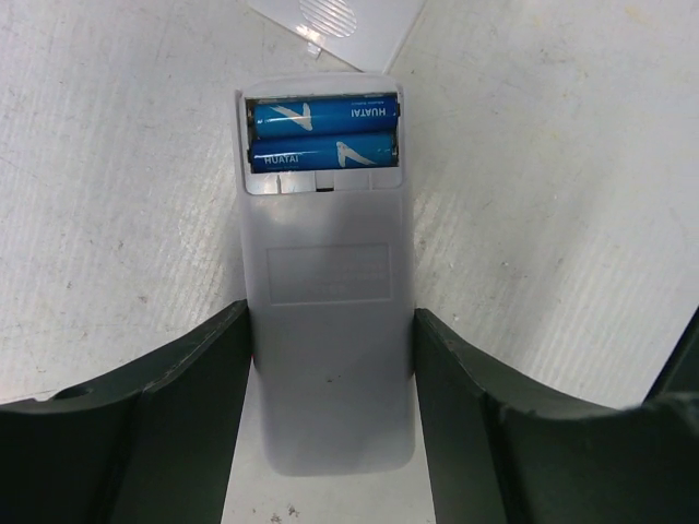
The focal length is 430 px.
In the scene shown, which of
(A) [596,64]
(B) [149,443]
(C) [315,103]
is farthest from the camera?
(A) [596,64]

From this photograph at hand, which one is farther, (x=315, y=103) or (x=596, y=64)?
(x=596, y=64)

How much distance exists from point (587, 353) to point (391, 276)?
9.1cm

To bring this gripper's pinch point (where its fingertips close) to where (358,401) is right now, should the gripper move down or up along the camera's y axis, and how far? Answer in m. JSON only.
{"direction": "down", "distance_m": 0.027}

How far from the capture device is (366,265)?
0.131 meters

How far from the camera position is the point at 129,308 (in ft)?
0.492

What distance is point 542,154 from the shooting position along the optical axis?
5.85 inches

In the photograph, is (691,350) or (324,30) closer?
(324,30)

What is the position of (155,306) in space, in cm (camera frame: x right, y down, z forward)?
(-6.7, 1.4, 15.1)

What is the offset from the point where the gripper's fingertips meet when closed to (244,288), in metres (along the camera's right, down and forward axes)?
(-0.031, -0.009, 0.002)

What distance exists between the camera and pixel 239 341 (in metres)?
0.128

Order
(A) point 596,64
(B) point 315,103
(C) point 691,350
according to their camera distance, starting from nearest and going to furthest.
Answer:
(B) point 315,103, (A) point 596,64, (C) point 691,350

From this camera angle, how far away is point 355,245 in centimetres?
13.0

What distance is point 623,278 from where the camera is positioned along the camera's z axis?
0.525 ft

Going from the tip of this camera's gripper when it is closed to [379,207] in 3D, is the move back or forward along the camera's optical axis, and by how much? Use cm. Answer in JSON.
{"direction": "back", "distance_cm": 2.1}

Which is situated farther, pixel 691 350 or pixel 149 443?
pixel 691 350

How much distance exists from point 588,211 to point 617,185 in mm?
14

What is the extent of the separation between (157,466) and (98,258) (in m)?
0.096

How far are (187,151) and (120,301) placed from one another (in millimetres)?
58

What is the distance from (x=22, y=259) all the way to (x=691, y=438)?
0.582 feet

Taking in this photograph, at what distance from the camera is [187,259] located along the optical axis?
148 mm

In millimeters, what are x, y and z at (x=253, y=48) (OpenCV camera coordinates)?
(-30, -70, 136)

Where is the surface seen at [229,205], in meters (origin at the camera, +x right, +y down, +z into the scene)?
(-0.040, -0.021, 0.145)

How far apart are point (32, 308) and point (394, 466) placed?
0.137 meters

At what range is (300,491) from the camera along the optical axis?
169 mm

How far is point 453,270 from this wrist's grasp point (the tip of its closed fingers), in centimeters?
4.7

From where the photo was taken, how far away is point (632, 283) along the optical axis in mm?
161
